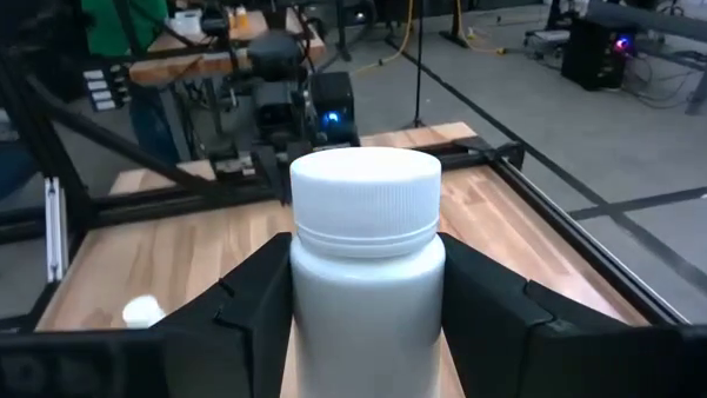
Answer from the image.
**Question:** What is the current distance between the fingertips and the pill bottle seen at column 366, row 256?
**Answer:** About 1.2 in.

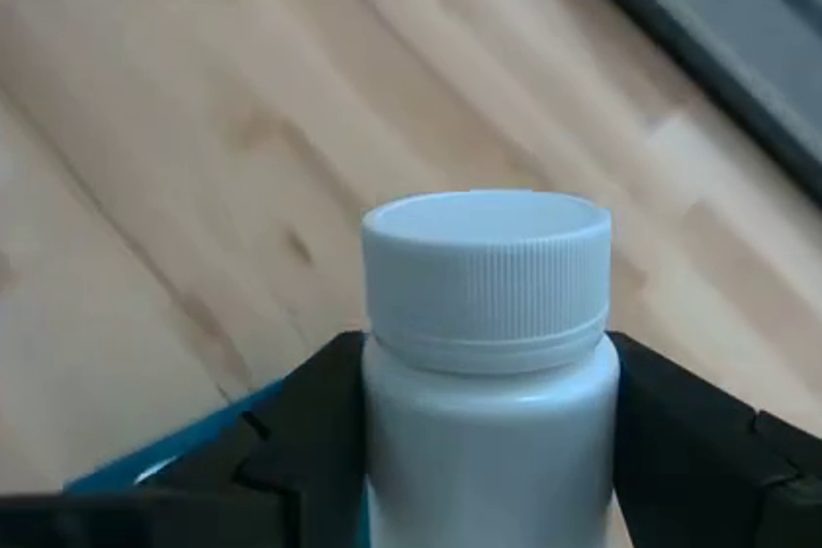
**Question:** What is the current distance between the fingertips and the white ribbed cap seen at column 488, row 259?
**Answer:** About 1.5 in.

